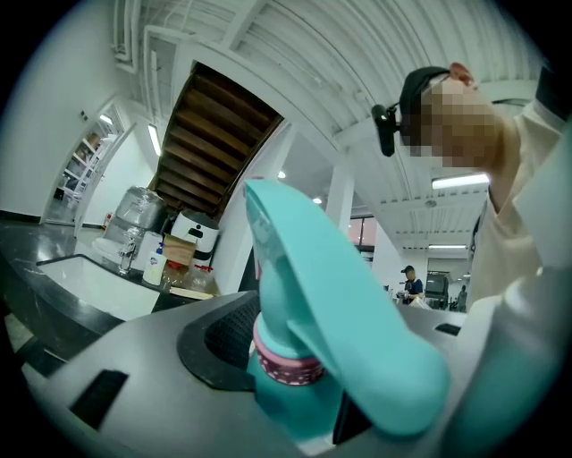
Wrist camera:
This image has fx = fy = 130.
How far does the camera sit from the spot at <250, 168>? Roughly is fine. 211 cm
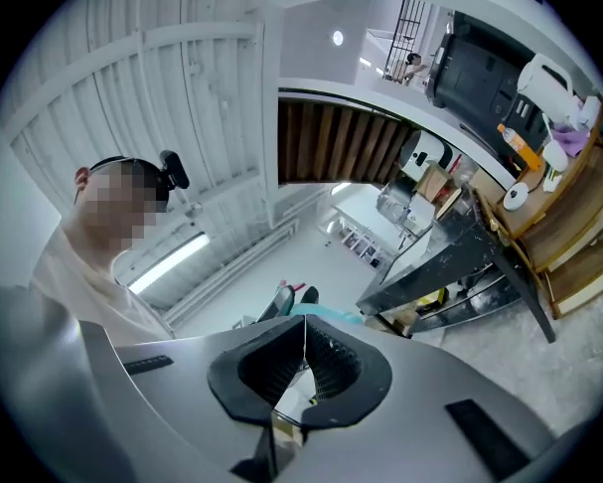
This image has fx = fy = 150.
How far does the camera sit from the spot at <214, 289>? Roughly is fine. 243 cm
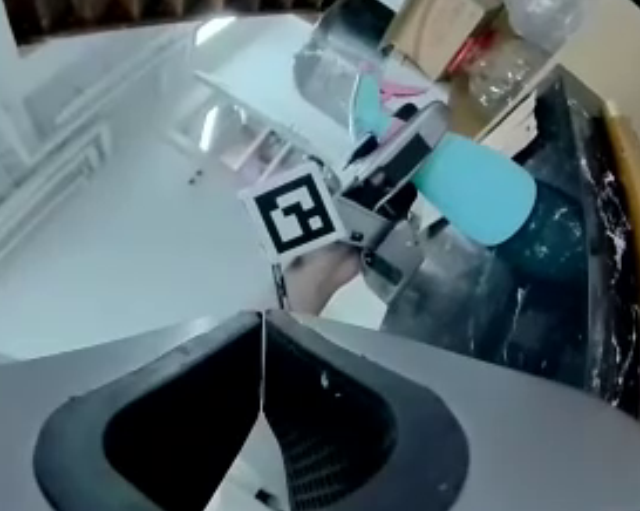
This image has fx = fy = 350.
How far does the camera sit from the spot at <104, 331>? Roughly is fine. 228 cm
